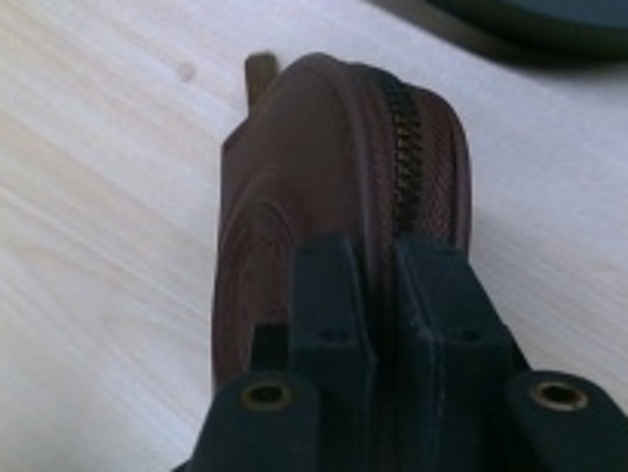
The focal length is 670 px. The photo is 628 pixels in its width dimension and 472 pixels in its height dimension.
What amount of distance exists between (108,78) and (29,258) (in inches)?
2.57

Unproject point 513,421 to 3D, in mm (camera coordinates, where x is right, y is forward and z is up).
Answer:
(21, 69, -19)

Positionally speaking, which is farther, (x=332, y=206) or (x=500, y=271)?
(x=500, y=271)

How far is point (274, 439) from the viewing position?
65mm

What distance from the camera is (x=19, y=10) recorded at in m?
0.22

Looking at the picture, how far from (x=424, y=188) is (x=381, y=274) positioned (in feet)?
0.05

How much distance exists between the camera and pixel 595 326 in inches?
7.14

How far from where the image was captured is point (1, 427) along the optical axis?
222 mm

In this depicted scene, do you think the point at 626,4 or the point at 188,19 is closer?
the point at 626,4

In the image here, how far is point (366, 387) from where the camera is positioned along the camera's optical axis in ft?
0.26

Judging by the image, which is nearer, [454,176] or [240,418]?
[240,418]

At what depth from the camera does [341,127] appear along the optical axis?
106 mm

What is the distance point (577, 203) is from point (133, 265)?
5.29 inches

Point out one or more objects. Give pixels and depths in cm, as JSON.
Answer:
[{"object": "small brown zip pouch", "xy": [338, 170], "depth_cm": 10.7}]

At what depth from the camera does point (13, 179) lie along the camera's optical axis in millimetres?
221

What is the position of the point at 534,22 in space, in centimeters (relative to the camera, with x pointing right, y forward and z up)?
(5.4, 16.4, 5.2)

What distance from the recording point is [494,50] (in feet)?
0.61

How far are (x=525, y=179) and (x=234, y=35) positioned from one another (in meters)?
0.10
